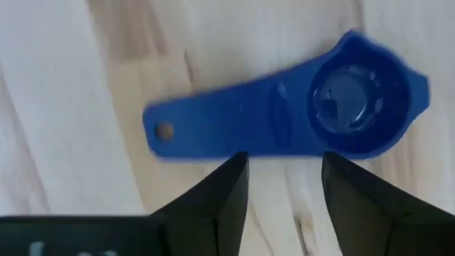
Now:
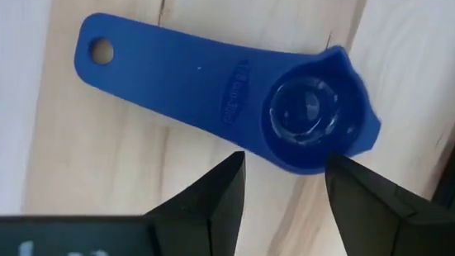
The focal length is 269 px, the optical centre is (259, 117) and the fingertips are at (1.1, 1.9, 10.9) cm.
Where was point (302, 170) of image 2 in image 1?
[372, 153]
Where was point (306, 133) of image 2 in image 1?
[356, 119]
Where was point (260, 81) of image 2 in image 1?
[296, 95]
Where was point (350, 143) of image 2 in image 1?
[406, 109]
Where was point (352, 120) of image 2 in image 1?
[397, 89]
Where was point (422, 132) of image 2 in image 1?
out of view
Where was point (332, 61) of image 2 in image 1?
[351, 46]
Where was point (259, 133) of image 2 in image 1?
[314, 138]
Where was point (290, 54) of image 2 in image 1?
[312, 60]
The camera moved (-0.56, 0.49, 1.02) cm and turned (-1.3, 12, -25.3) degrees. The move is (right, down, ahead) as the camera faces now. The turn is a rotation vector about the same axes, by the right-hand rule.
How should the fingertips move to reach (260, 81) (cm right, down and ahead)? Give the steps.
Match in image 1: (296, 95)
Lens distortion: small
With the camera's turn undone = (296, 95) rotated by (1.3, -12, 25.3) degrees = (248, 95)
Parallax in y = 95 - 81 = 14 px
Pixels from centre = 95 - 117 = -22 px
Depth = (focal length · move down - pixels from centre · move ahead) / parallax = (269 · 0.49 - (-22) · 1.02) / 14 = (131.81 - (-22.44)) / 14 = 154.25 / 14 = 11.0 cm
Right of the camera = (x - centre x) · depth / focal length = (260 - 259) · 11.0 / 269 = 0.0 cm
Down from the camera = (y - centre y) · depth / focal length = (81 - 117) · 11.0 / 269 = -1.5 cm
From the fingertips = (right, down, depth) - fingertips = (0.0, -1.5, 11.0) - (1.1, 1.9, 10.9) = (-1.1, -3.4, 0.1) cm
Between the fingers? no
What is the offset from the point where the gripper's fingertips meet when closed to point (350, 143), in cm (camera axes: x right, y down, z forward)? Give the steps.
Match in image 1: (406, 109)
Lens distortion: small
With the camera's turn undone = (406, 109) rotated by (1.3, -12, 25.3) degrees = (333, 151)
Parallax in x = 333 - 350 = -17 px
Pixels from centre = 333 - 259 = 74 px
Depth = (focal length · move right - pixels from centre · move ahead) / parallax = (269 · (-0.56) - 74 · 1.02) / (-17) = (-150.64 - 75.48) / (-17) = -226.12 / (-17) = 13.3 cm
Right of the camera = (x - centre x) · depth / focal length = (350 - 259) · 13.3 / 269 = 4.5 cm
Down from the camera = (y - centre y) · depth / focal length = (143 - 117) · 13.3 / 269 = 1.3 cm
From the fingertips = (right, down, depth) - fingertips = (4.5, 1.3, 13.3) - (1.1, 1.9, 10.9) = (3.4, -0.6, 2.4) cm
Between the fingers? no
